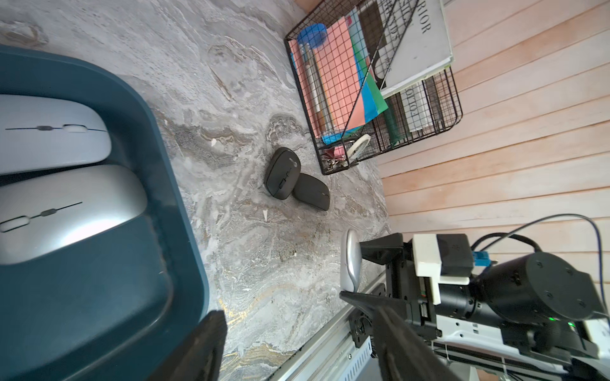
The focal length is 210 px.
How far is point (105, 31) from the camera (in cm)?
23.8
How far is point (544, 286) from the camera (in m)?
0.197
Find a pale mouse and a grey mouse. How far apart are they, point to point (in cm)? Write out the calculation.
Pale mouse: pixel (49, 131), depth ≈ 17.7 cm
Grey mouse: pixel (66, 210), depth ≈ 17.7 cm
Gap across the image ≈ 6.3 cm
Depth gap = 17.7 - 17.7 = 0.0 cm
Straight-line distance = √(gap across the image² + depth gap²) = √(6.3² + 0.0²) = 6.3 cm
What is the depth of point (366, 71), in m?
0.454
